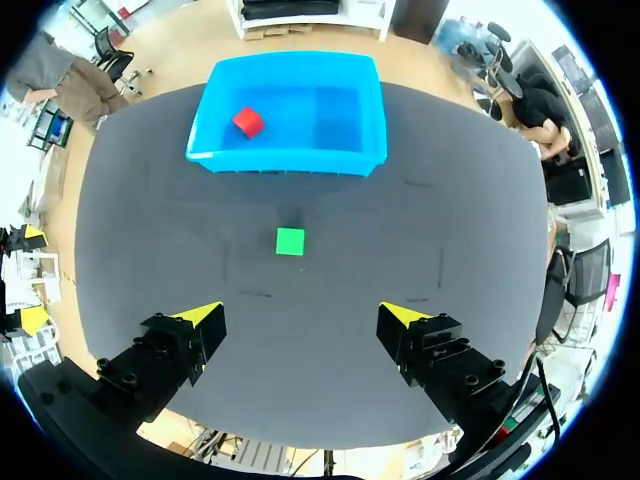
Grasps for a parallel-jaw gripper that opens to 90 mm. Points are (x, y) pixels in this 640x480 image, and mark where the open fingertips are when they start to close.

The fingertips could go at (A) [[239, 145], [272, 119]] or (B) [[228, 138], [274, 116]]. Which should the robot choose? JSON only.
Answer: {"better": "A", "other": "blocked"}

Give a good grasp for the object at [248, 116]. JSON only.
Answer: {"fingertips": [[237, 139], [264, 115]]}

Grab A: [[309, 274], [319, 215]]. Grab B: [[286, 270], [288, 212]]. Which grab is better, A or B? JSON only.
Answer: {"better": "B", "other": "slips"}

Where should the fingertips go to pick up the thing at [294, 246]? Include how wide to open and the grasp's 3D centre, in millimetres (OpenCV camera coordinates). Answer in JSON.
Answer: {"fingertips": [[272, 241], [312, 242]], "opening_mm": 50, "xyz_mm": [-20, 11, 260]}

